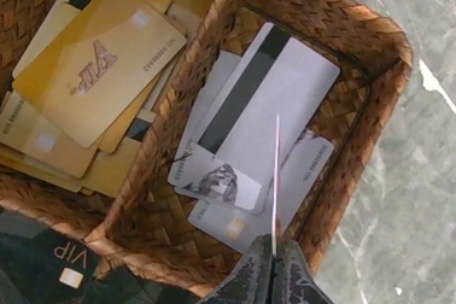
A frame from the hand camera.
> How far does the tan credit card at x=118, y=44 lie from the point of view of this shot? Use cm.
30 cm
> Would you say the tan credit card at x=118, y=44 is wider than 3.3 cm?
Yes
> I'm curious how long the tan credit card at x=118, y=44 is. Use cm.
9 cm
